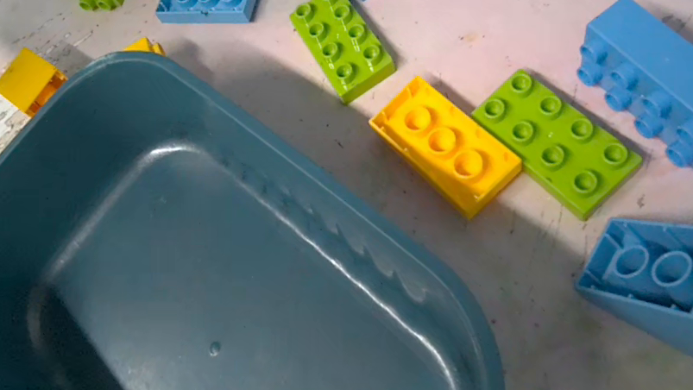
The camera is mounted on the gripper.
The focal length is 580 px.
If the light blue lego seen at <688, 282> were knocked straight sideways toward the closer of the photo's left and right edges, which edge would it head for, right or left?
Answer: Right.
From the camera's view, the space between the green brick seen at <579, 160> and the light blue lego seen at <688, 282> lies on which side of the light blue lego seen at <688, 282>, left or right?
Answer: Left.
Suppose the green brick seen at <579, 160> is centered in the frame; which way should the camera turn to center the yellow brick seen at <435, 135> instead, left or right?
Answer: Left.
